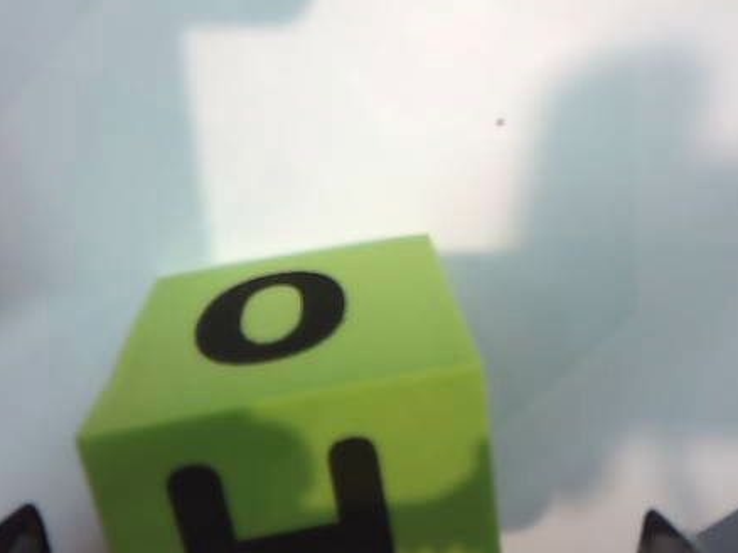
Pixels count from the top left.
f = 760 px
(1) If I drew a straight line from the spot at pixel (265, 415) to the spot at pixel (182, 316), how long would it be? In cm, please. Number only.
Solution: 3.3
(2) Measure the spot at pixel (147, 545) to the spot at pixel (219, 17), straight line. In cm, please. Number only.
Solution: 8.0
(3) From the camera, how far is the spot at pixel (213, 117)? In cm, please. Number only.
Solution: 13.1
